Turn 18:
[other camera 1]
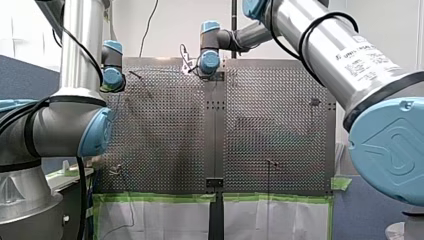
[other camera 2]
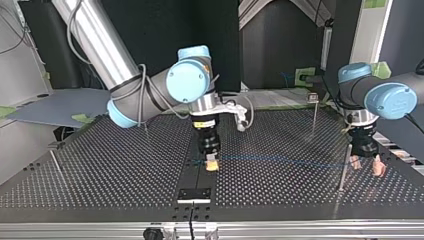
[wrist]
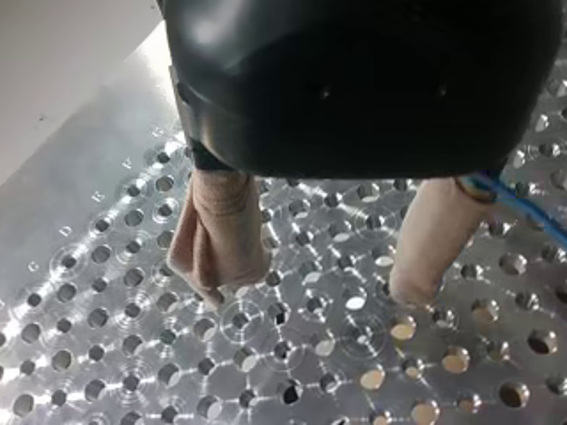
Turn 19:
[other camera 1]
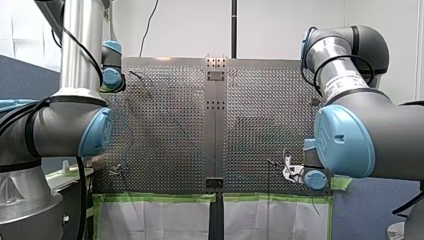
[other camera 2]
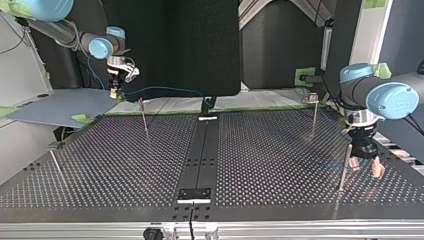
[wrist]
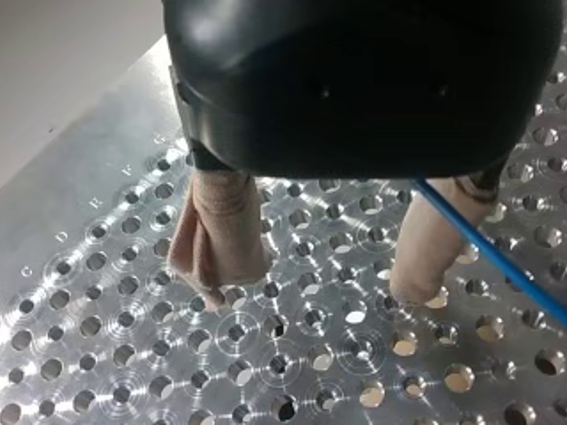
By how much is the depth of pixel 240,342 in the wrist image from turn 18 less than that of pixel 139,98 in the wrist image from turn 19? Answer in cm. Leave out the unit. 7.5
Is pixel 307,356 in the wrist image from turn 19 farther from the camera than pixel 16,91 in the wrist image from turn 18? no
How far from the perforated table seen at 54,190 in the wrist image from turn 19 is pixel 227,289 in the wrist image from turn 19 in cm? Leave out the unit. 10.3
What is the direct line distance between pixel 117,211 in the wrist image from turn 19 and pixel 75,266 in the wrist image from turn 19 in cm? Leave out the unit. 2.9
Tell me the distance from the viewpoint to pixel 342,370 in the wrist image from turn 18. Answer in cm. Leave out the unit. 18.2
